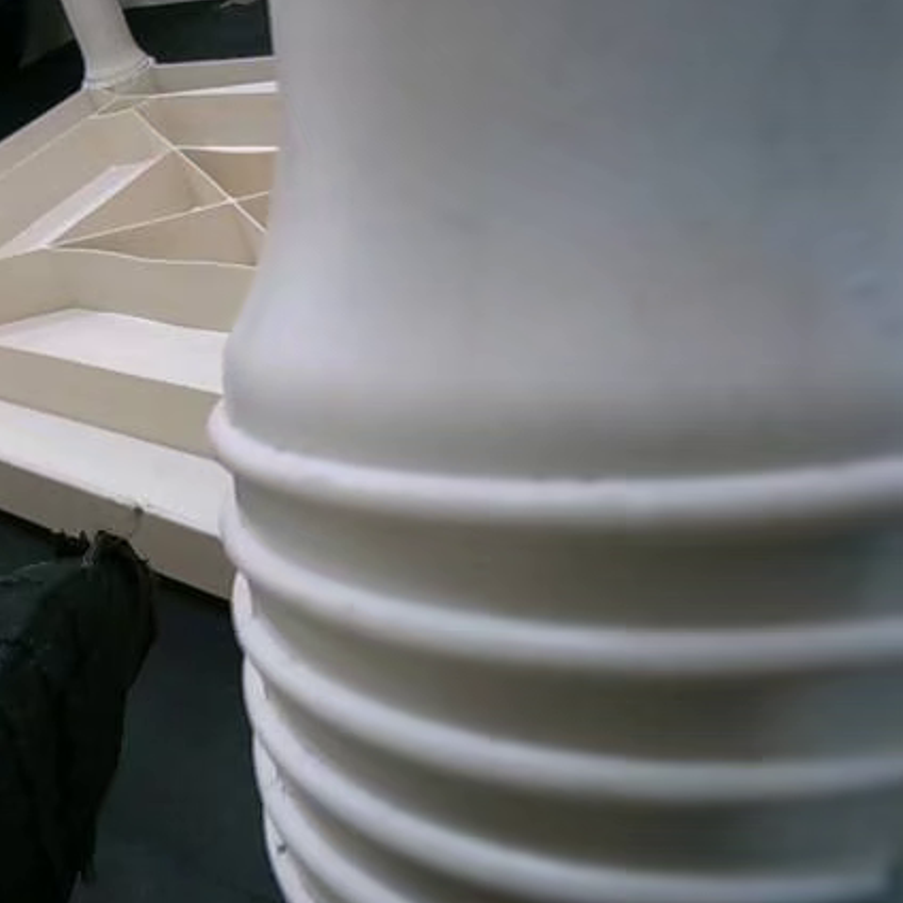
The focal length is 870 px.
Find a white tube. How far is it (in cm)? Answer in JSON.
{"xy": [113, 58], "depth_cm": 60.4}
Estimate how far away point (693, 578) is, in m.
0.065
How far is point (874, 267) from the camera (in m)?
0.063
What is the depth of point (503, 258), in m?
0.070
